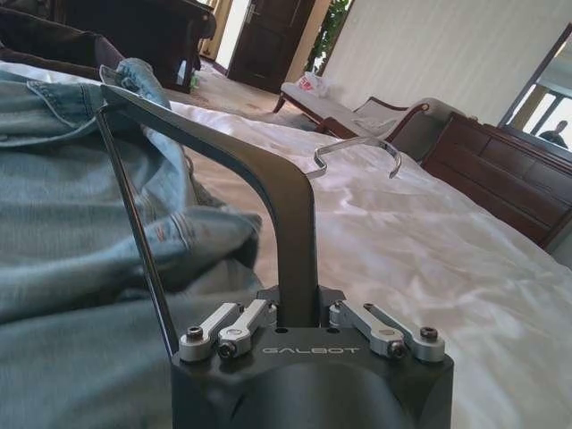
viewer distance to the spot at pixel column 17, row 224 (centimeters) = 40
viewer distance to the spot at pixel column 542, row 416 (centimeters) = 44
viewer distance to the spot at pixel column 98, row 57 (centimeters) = 112
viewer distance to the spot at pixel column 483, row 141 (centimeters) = 273
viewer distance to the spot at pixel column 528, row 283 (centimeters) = 90
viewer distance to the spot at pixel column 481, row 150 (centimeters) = 274
